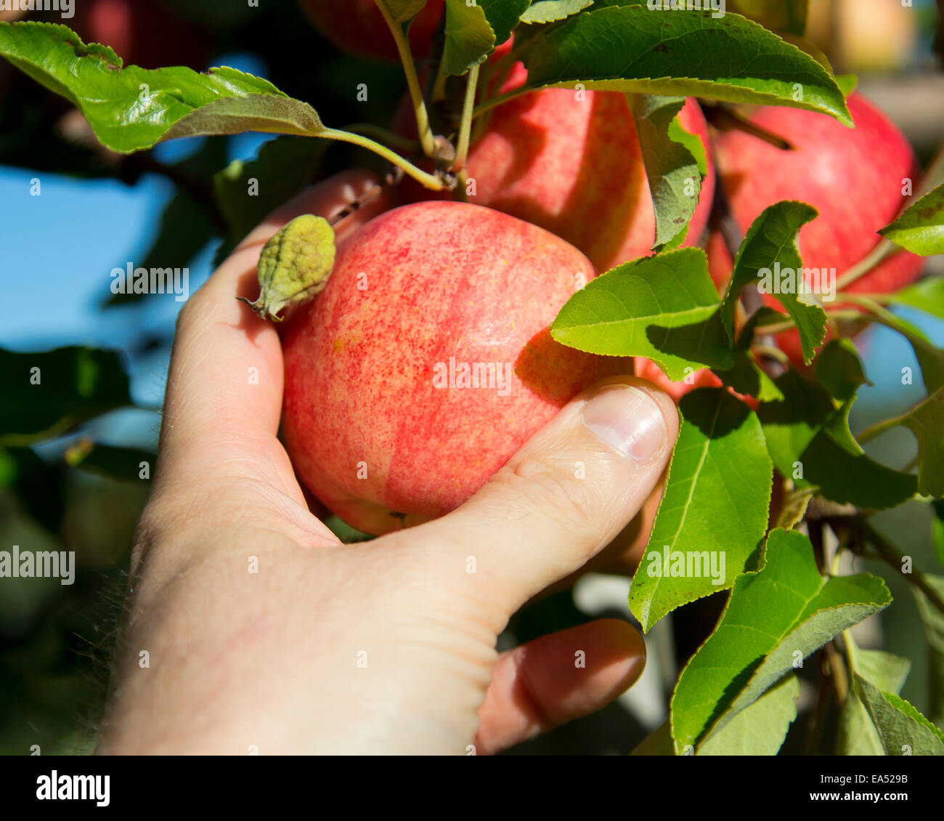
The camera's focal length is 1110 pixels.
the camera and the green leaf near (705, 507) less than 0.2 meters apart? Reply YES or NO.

NO

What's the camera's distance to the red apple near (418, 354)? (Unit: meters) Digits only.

0.244

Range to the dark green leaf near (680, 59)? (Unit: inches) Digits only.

9.1

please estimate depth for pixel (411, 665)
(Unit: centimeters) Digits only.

21.8

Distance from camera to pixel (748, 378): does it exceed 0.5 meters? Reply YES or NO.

NO

